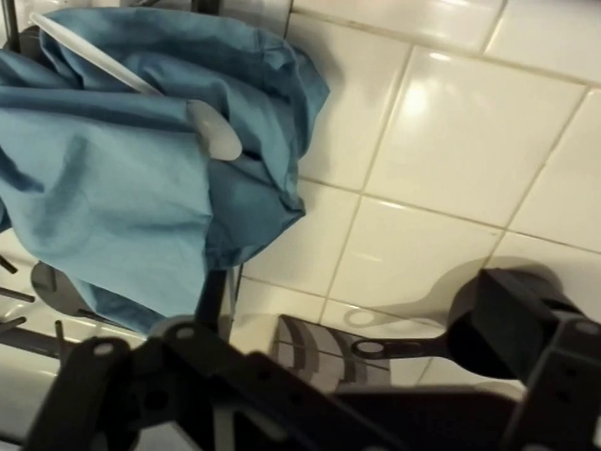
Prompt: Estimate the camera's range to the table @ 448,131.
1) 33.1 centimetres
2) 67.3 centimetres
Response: 1

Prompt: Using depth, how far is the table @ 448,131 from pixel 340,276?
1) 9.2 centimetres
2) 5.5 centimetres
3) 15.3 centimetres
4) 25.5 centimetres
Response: 3

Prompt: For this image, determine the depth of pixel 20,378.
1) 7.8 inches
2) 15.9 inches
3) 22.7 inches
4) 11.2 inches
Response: 3

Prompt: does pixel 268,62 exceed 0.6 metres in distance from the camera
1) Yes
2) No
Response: 2

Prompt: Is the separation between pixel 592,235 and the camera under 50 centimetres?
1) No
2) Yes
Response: 2

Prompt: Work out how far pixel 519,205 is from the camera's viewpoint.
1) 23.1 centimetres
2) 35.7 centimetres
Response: 2

